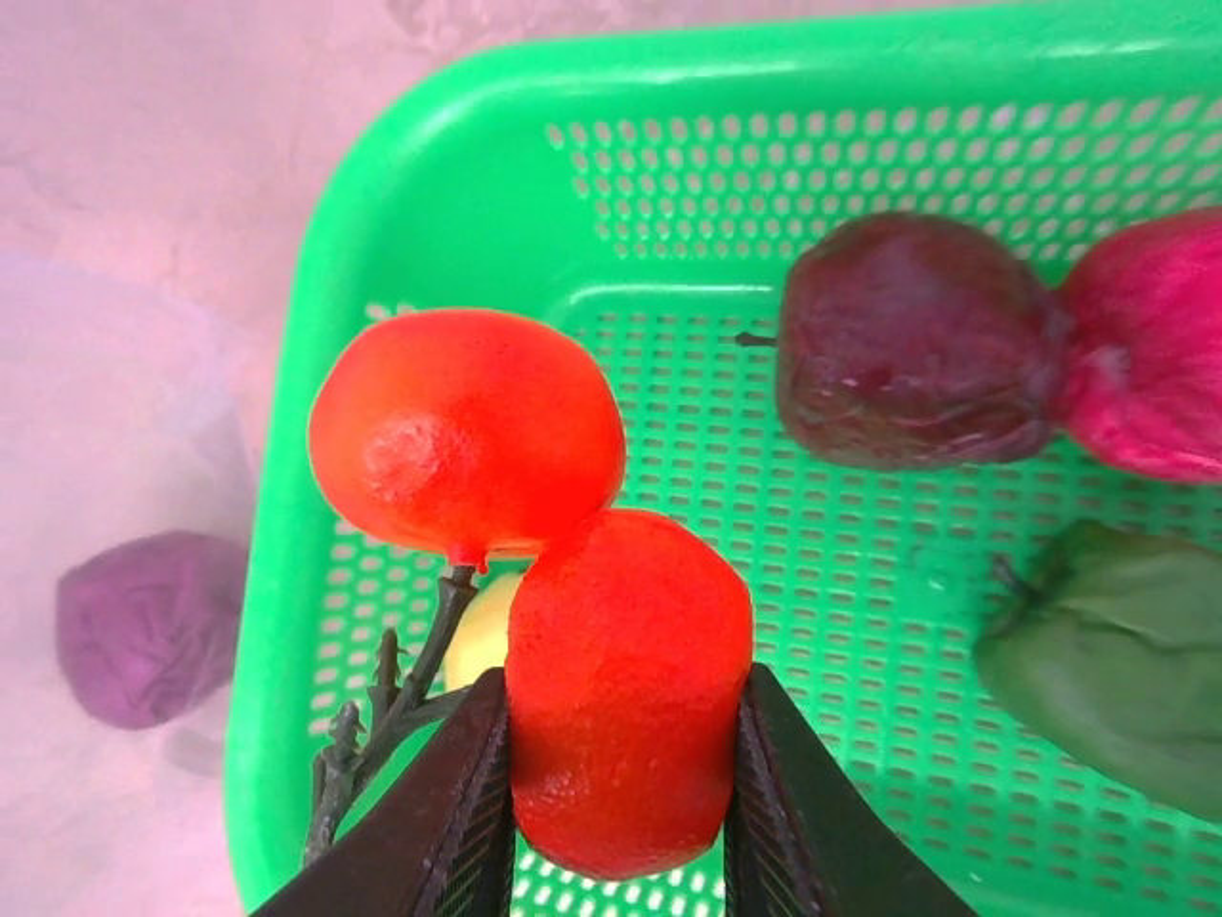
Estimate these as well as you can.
distance from the orange toy fruit at 631,616 to the green basket at 613,190 is roughly 18 centimetres
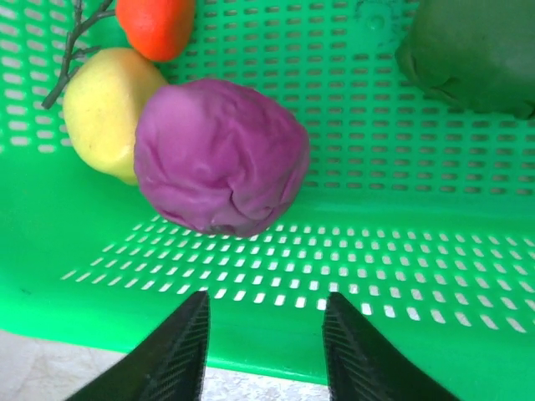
distance from the yellow fruit at 109,92 to the green basket at 410,220 is roughly 16 centimetres
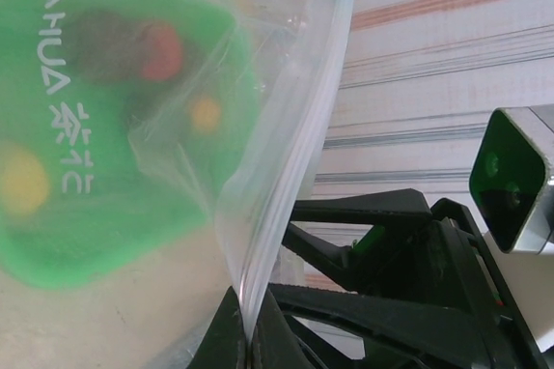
distance from the red food at 164,53 to the bag at 136,97 is roughly 4 centimetres
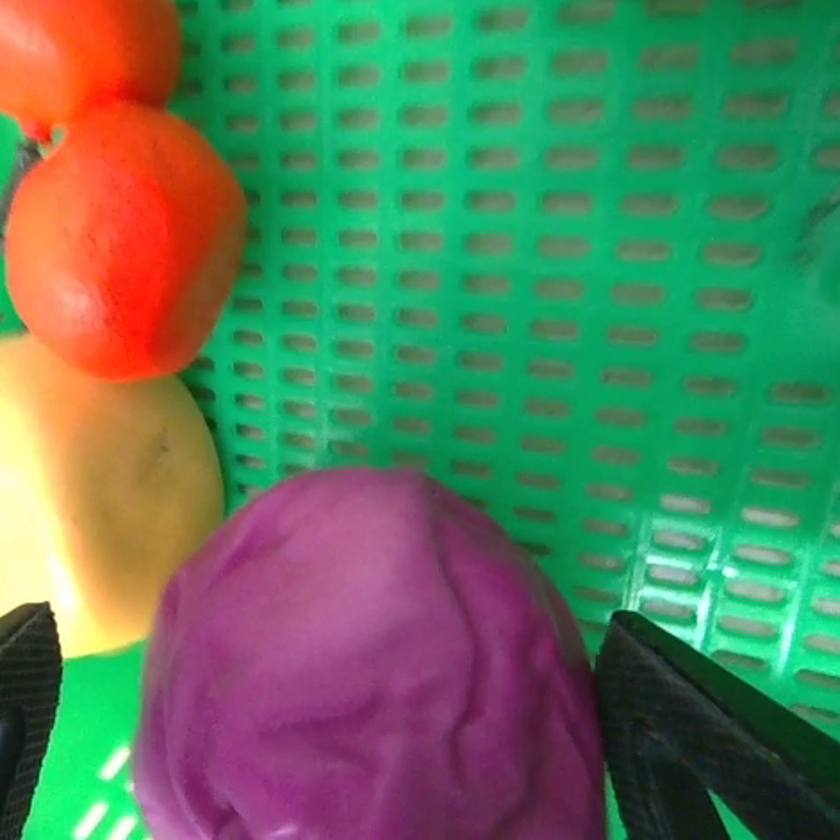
distance from the orange toy fruit at 125,225 to the yellow fruit at 70,487 is roughly 5 centimetres
